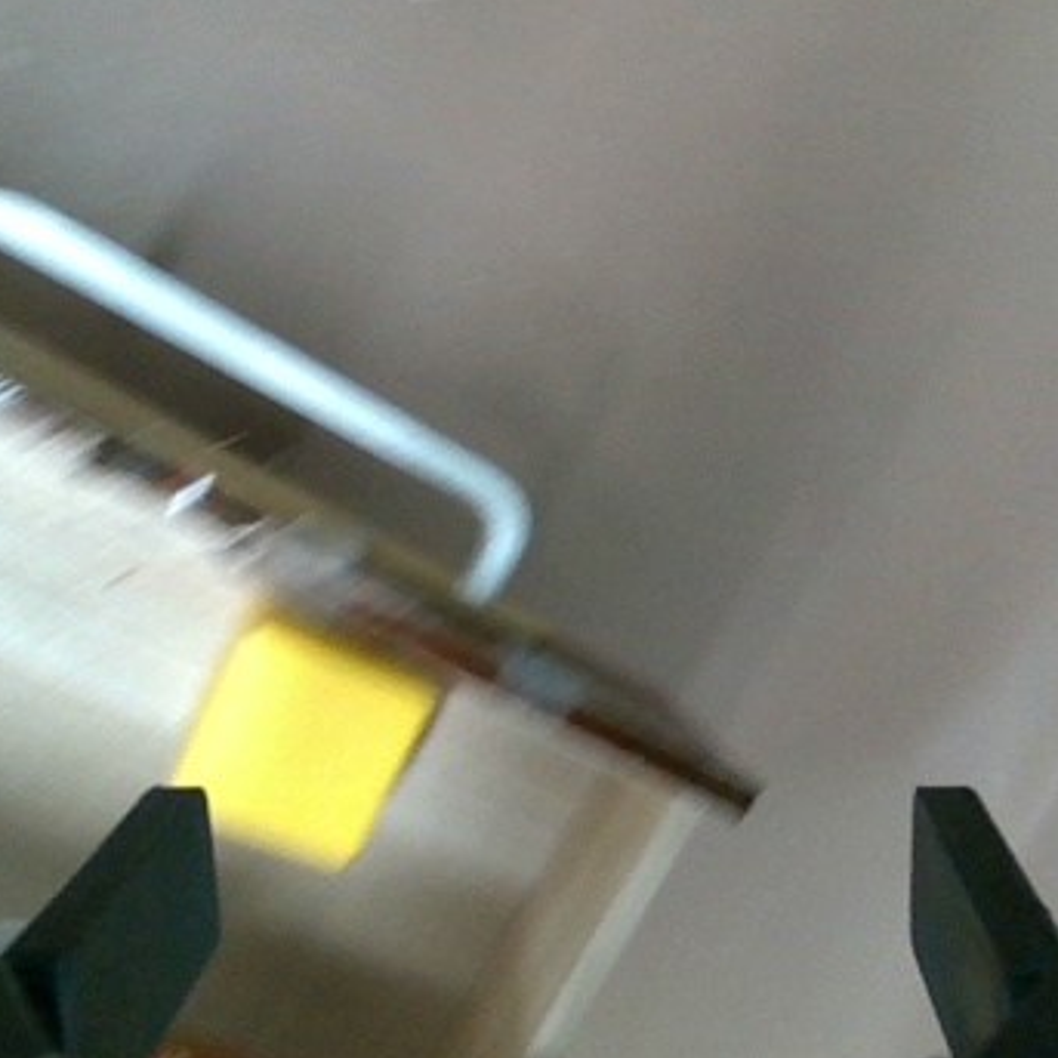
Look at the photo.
When a scanner sweeps this picture from top to bottom, does it reach the handle @ (20, 226) later than the yellow block @ (300, 744)? Answer: no
If the robot turned its wrist camera as little as possible so that the handle @ (20, 226) just slipped out of view, would it turn right or left? Answer: right
